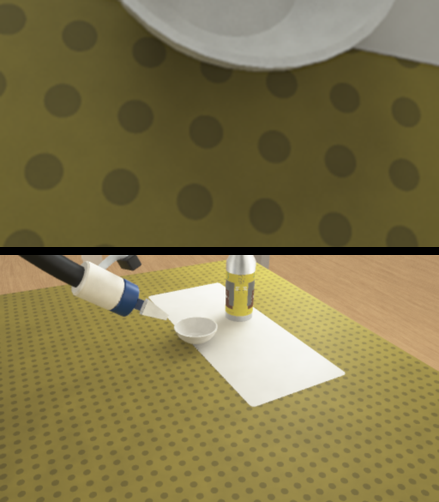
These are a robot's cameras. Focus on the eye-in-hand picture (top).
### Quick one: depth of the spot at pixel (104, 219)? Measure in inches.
~6.8 inches

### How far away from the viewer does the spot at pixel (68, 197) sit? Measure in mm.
~173 millimeters

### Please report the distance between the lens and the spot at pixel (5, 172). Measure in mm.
~171 millimeters

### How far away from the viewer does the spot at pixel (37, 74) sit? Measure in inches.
~7.2 inches

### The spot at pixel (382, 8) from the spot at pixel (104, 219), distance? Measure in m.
~0.099 meters

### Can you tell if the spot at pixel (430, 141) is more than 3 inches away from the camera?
Yes

